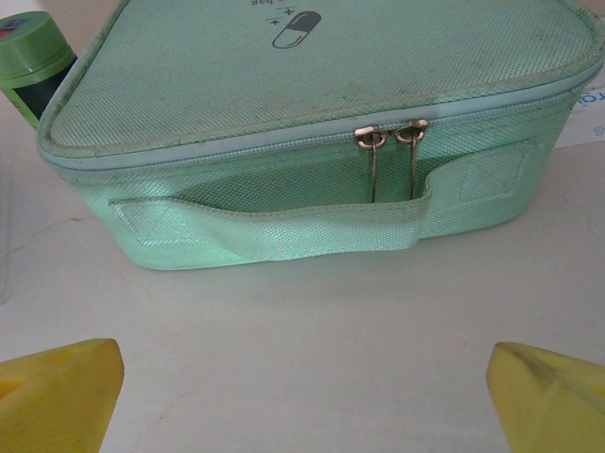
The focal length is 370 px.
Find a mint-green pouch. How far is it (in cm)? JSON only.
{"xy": [313, 123], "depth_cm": 14.2}
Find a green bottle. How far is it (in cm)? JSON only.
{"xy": [30, 59], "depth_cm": 21.4}
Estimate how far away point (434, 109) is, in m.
0.14
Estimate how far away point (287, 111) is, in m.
0.15
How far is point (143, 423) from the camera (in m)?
0.16
